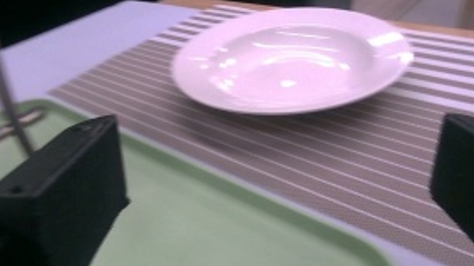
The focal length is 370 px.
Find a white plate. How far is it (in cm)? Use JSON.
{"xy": [293, 61], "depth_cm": 37.6}
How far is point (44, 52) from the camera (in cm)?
49.2
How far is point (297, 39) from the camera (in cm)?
39.3
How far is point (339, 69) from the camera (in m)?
0.35
